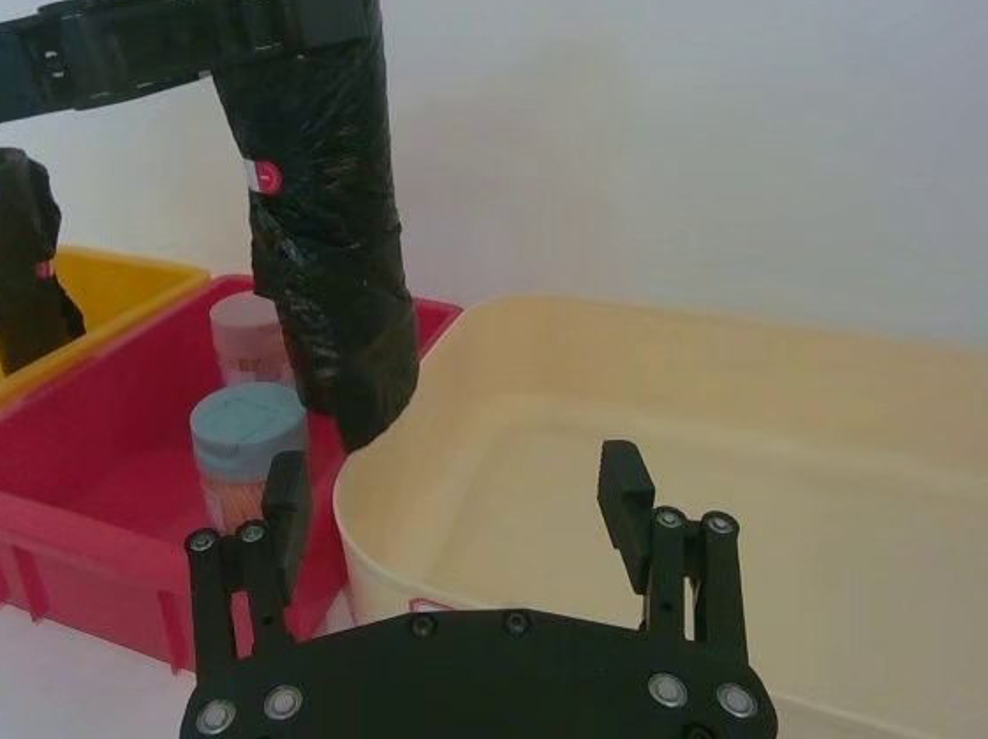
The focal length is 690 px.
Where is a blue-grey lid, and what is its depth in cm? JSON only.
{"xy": [242, 423], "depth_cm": 29.3}
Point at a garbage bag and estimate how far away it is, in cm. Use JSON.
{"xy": [7, 210], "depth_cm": 40.5}
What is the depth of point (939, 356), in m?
0.368
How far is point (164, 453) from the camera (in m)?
0.405
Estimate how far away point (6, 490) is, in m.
0.324
